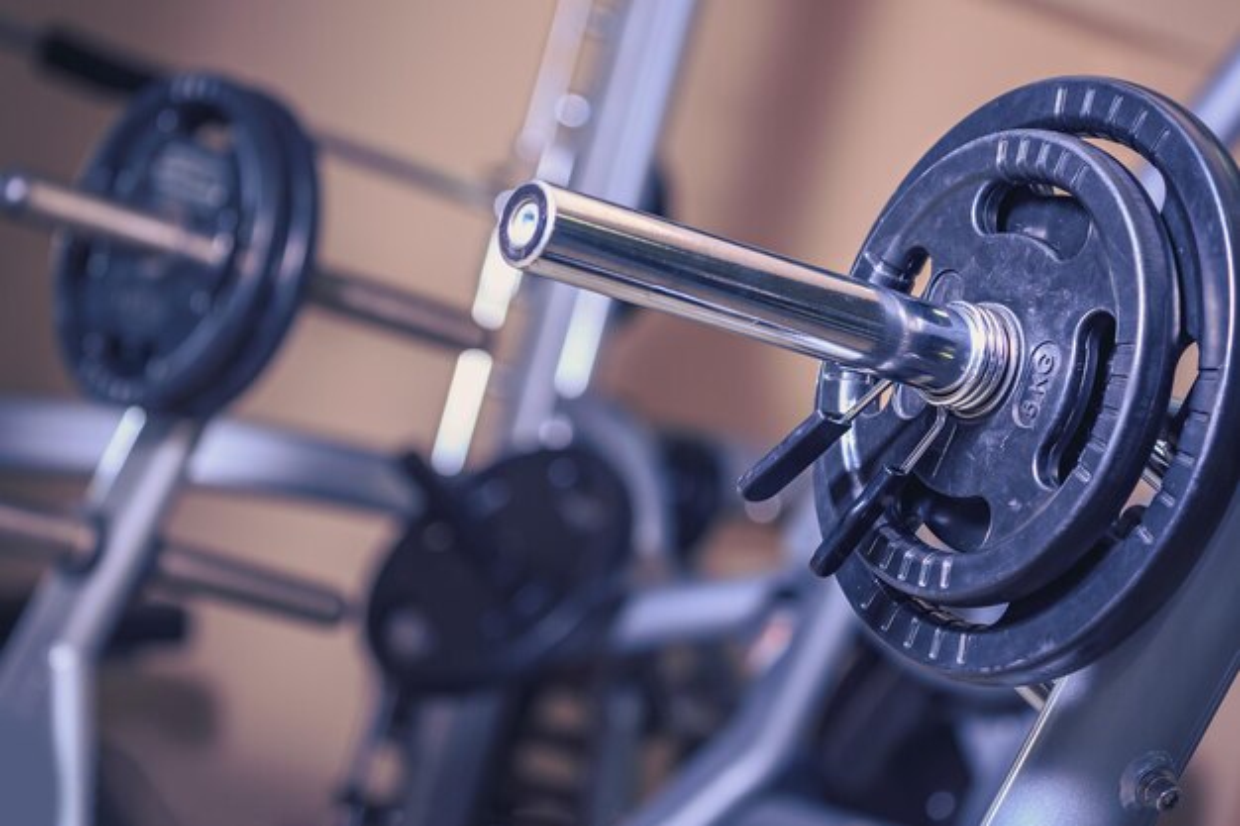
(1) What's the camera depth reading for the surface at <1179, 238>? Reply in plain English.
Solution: It's roughly 1191 millimetres from the lens.
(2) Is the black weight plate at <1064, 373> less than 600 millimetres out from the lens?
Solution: Nope.
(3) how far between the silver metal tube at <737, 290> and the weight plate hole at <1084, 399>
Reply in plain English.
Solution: Approximately 205 millimetres.
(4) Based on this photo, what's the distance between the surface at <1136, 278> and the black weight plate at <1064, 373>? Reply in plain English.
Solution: Around 65 millimetres.
